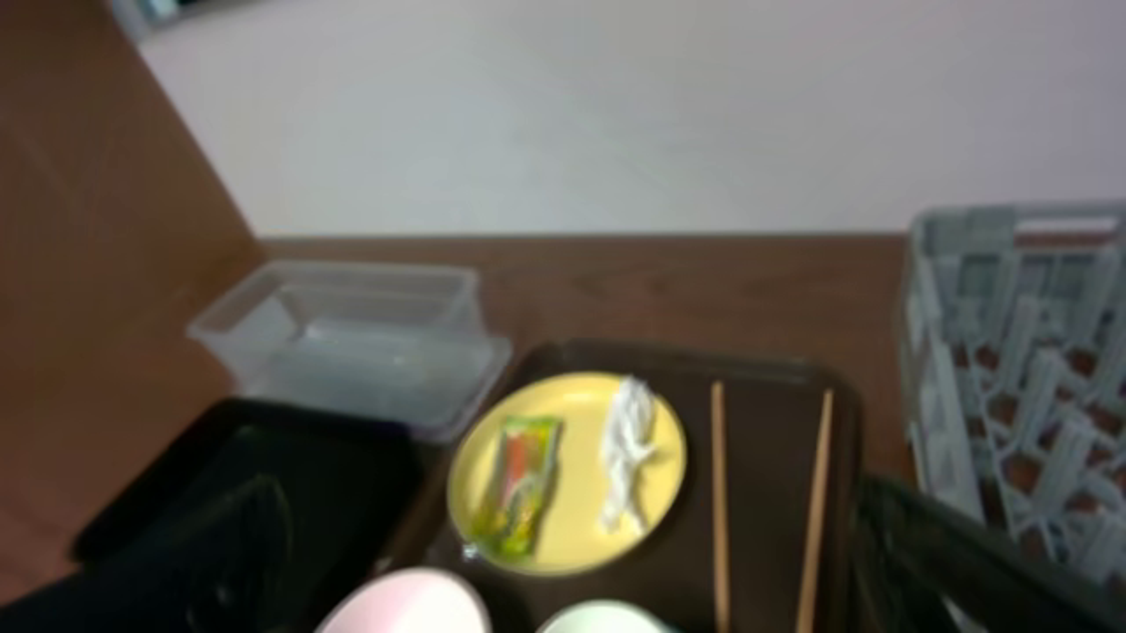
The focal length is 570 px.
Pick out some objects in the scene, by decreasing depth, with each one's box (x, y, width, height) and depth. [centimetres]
1. clear plastic container: [188, 260, 322, 181]; 64.7 cm
2. black tray: [72, 399, 350, 232]; 50.6 cm
3. dark brown tray: [387, 341, 473, 292]; 45.4 cm
4. crumpled white tissue: [600, 376, 54, 157]; 43.2 cm
5. gray plastic basket: [899, 202, 227, 389]; 43.2 cm
6. colourful snack packet: [472, 417, 89, 142]; 41.8 cm
7. yellow plate: [447, 373, 239, 202]; 40.6 cm
8. wooden chopstick: [711, 382, 19, 251]; 39.3 cm
9. wooden chopstick: [797, 390, 35, 243]; 33.1 cm

